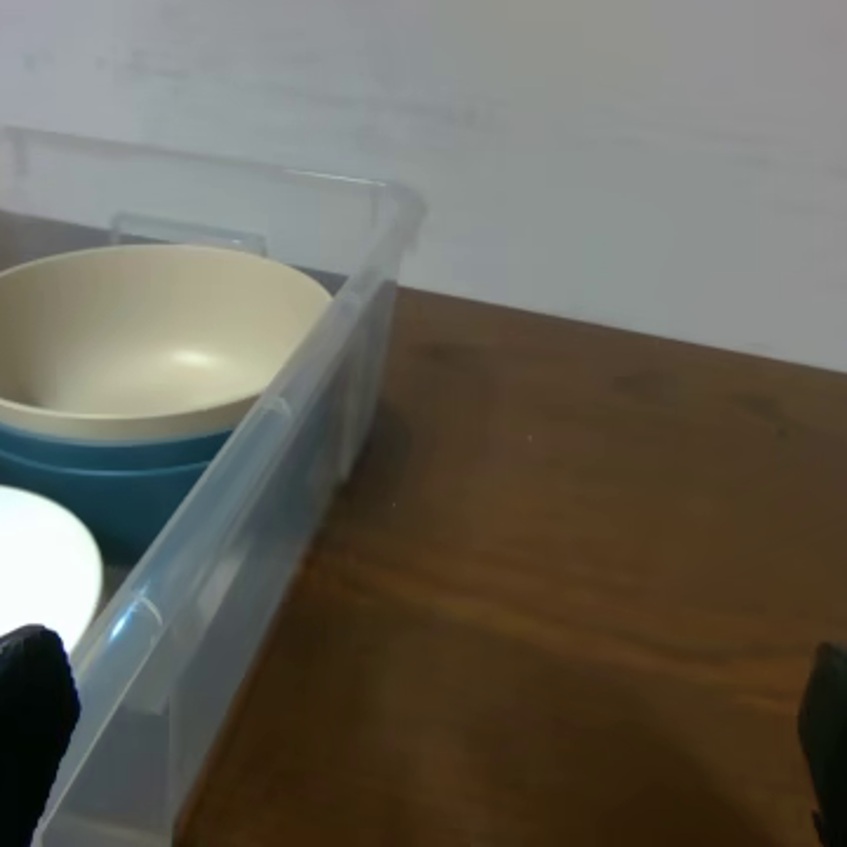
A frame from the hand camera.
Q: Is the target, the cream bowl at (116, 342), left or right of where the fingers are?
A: left
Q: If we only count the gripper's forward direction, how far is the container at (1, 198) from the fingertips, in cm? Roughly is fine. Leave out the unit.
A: 37
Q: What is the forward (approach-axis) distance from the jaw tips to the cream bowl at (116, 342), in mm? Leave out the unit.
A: 309
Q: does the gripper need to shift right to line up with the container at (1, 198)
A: No.
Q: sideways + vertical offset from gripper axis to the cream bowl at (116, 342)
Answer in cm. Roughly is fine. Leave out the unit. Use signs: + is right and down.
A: [-17, 6]
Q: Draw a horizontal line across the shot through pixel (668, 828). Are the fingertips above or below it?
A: Above.
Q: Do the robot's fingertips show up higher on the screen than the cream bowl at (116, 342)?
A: No.
